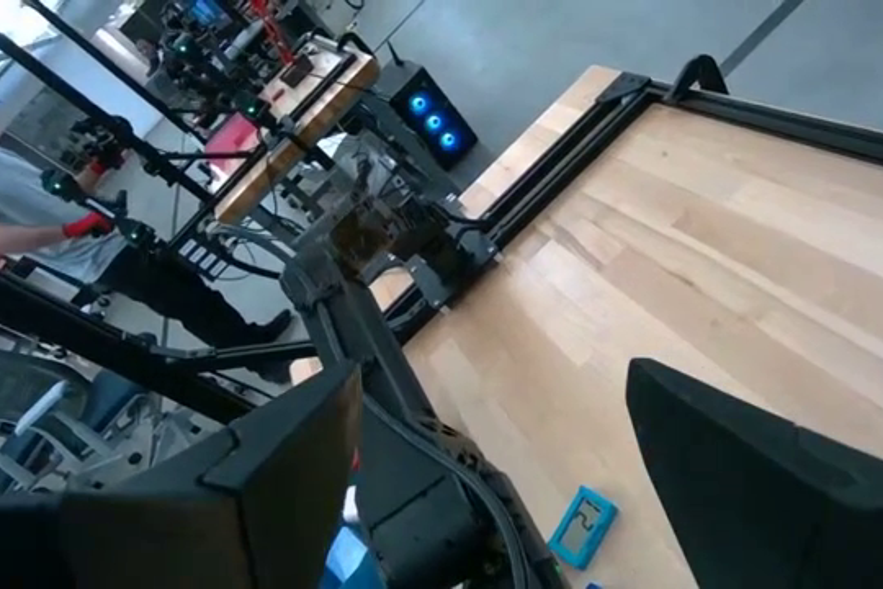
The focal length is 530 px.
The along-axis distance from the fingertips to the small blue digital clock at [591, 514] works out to 27.5 cm.
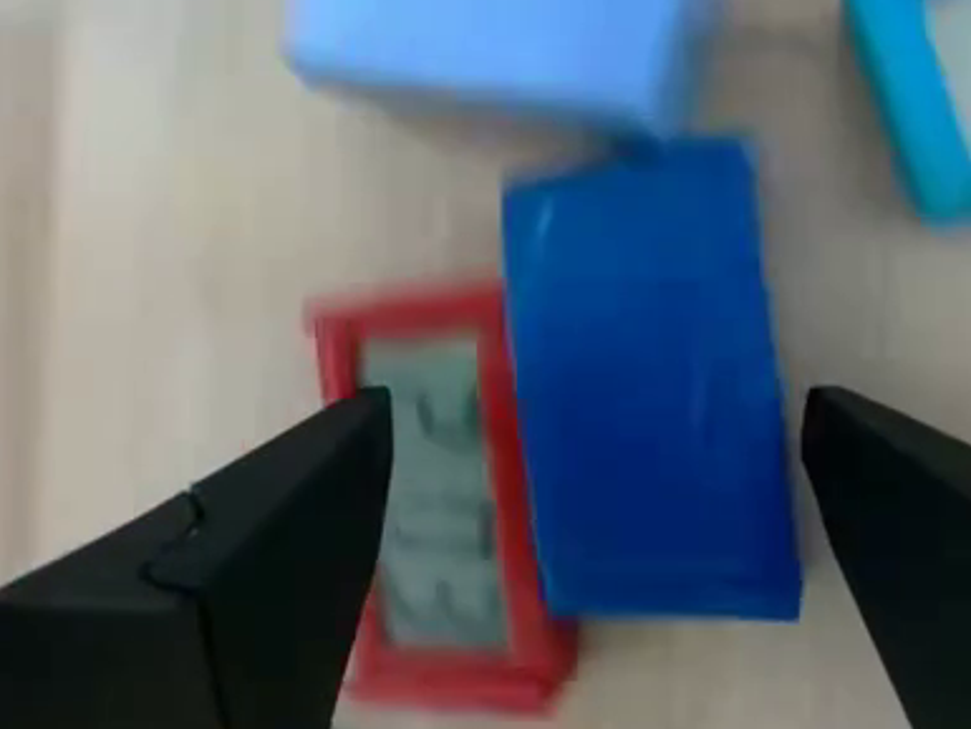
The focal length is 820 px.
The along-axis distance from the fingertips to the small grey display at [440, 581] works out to 0.7 cm.
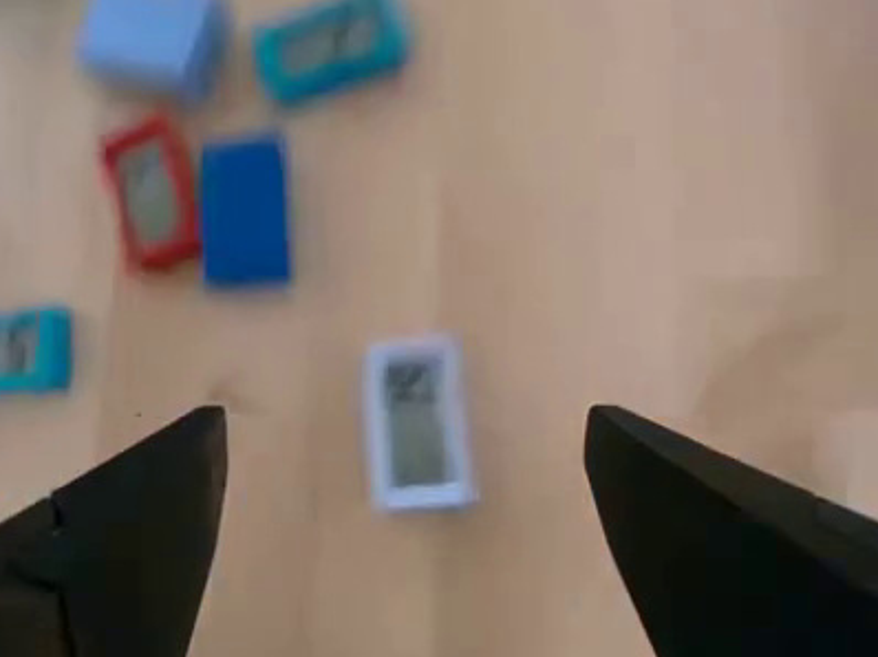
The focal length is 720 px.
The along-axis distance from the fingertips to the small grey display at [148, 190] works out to 21.0 cm.
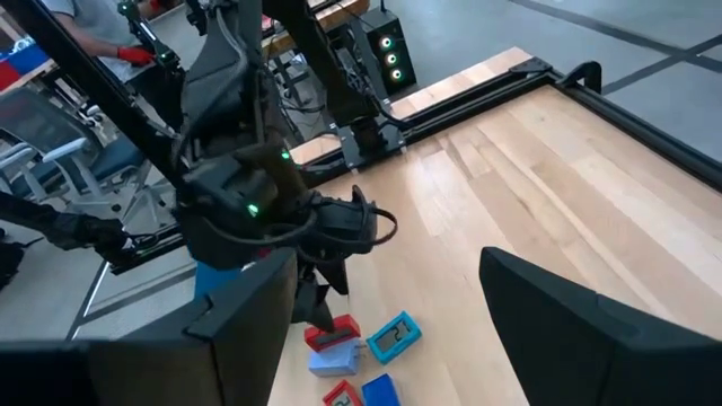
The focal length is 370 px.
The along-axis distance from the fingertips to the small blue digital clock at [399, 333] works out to 27.6 cm.
